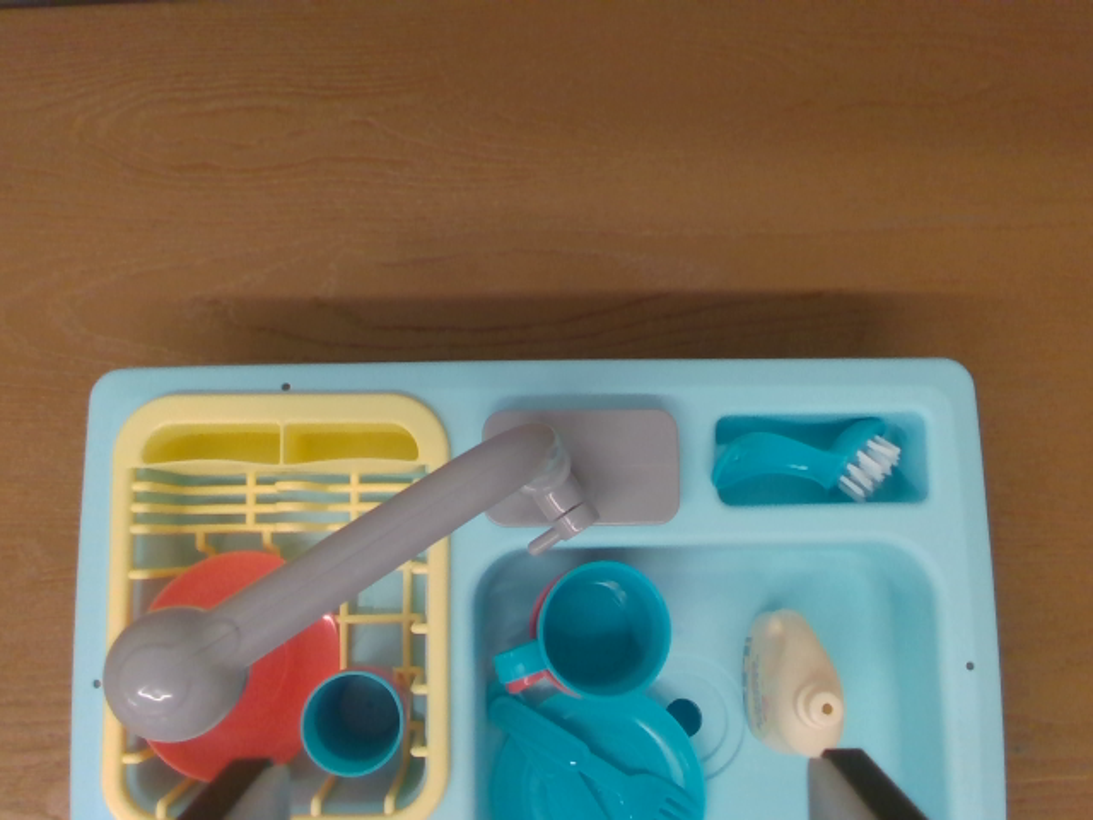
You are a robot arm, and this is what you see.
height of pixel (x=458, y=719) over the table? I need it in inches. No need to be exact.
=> Its height is 4 inches.
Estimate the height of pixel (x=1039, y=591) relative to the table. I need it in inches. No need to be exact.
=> Its height is 0 inches.
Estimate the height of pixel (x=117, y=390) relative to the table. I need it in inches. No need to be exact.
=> Its height is 4 inches.
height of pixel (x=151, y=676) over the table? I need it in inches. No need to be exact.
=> It's 12 inches up.
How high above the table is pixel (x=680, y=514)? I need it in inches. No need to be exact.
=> It's 4 inches up.
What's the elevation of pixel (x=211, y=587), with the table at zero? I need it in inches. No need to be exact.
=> Its height is 4 inches.
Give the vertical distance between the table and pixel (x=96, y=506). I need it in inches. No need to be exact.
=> Its height is 4 inches.
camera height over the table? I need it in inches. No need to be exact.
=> It's 22 inches up.
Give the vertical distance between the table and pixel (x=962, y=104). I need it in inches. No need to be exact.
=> It's 0 inches up.
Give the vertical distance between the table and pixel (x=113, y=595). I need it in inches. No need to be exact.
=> It's 4 inches up.
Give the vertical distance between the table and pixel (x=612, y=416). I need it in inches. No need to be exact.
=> Its height is 4 inches.
